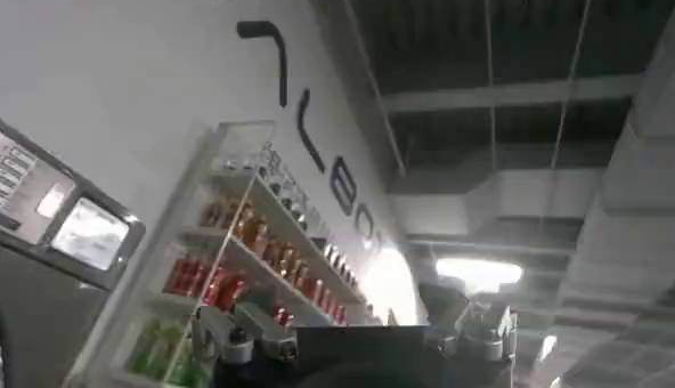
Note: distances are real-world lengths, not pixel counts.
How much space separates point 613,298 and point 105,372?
22.238ft

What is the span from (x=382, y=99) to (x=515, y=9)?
151.2 centimetres

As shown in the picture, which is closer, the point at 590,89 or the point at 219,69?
the point at 219,69

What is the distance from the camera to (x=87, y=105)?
141.4 centimetres

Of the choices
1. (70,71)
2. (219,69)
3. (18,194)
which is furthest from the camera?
(219,69)

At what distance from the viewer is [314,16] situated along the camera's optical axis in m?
3.07

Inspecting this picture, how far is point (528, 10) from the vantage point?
3.64 m

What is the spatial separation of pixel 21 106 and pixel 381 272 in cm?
432.8

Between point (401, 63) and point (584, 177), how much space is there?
2510 millimetres

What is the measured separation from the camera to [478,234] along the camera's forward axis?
5.79 metres

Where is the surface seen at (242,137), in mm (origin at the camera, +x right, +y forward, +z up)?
(-541, 2146, 319)

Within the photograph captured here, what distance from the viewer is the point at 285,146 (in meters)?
2.74

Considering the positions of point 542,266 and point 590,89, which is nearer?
point 590,89

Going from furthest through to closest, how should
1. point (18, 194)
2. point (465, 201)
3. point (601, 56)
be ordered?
point (465, 201) → point (601, 56) → point (18, 194)

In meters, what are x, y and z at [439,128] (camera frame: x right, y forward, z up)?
(1.364, 5.091, 0.873)

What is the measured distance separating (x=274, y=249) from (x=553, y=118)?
3.79 m

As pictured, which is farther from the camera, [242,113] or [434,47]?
[434,47]

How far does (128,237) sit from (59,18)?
1138 millimetres

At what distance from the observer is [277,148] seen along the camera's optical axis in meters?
2.65

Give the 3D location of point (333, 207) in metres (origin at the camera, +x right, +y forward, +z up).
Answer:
(-0.038, 3.552, -0.124)

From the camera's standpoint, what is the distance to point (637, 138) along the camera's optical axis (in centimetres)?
319.0

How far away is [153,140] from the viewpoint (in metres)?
1.69

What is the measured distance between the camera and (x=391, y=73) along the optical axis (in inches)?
168.01
